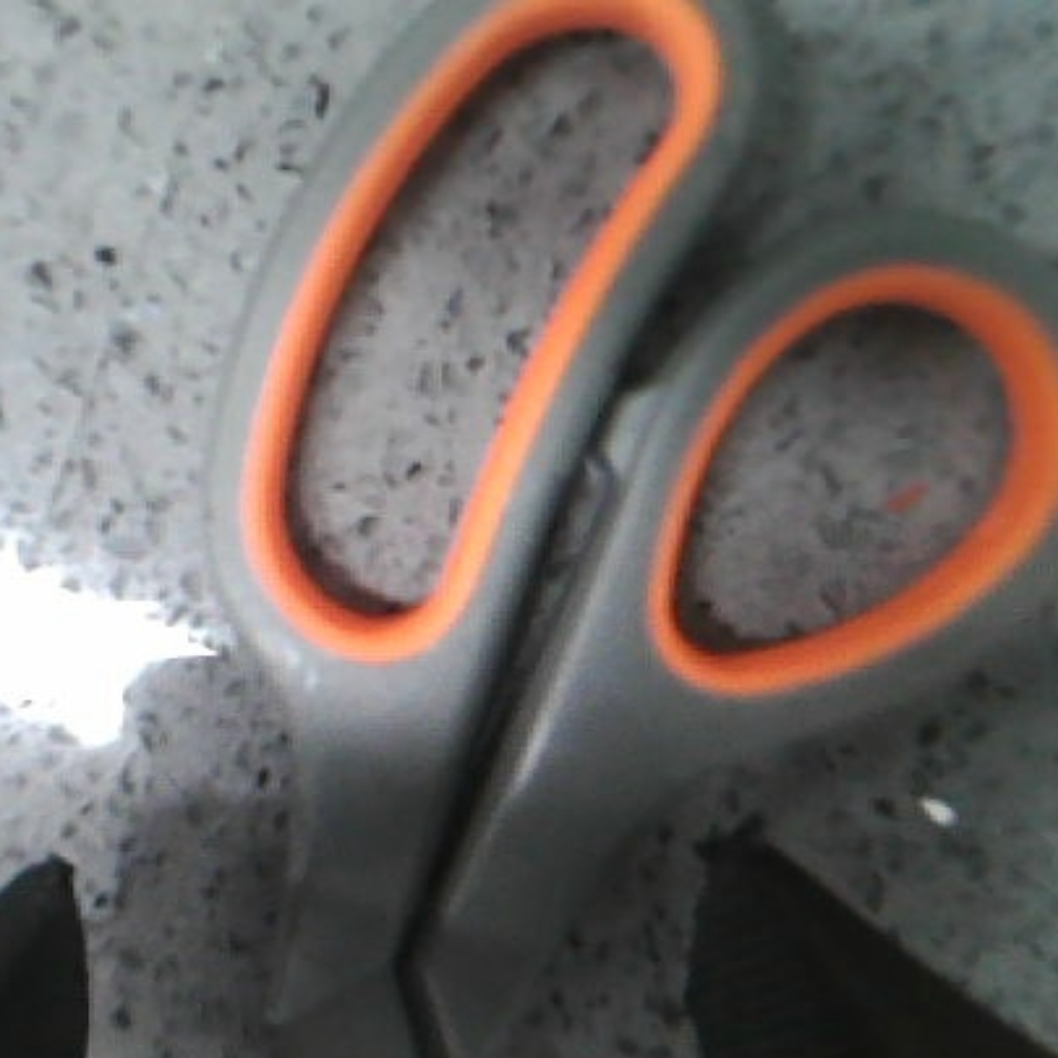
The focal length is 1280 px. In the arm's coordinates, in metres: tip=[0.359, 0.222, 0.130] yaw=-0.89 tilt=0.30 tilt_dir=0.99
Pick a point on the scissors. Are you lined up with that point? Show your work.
Scissors: pixel (466, 654)
Where the gripper would land: (409, 922)
Offset right in the picture ≈ 0.007 m
Offset up in the picture ≈ 0.026 m
Picture right, in the arm's axes = (cos(yaw), sin(yaw)) = (cos(-0.89), sin(-0.89)) = (0.629, -0.777)
Picture up, in the arm's axes = (-sin(yaw), cos(yaw)) = (0.777, 0.629)
Move = offset right × picture right + offset up × picture up = 0.007 × (0.629, -0.777) + 0.026 × (0.777, 0.629) = (0.025, 0.011) m
Target = tip + move = (0.359, 0.222) + (0.025, 0.011) = (0.384, 0.233) m
Distance to move = √(0.025² + 0.011²) = 0.027 m
Lined up (within 0.02 m)? 0.027 ≥ 0.02, so no
